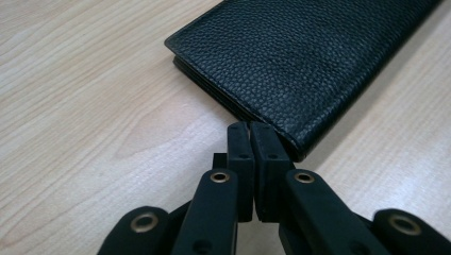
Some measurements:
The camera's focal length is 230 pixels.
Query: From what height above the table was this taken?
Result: About 10.9 cm
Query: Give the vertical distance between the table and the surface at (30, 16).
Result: About 0.0 cm
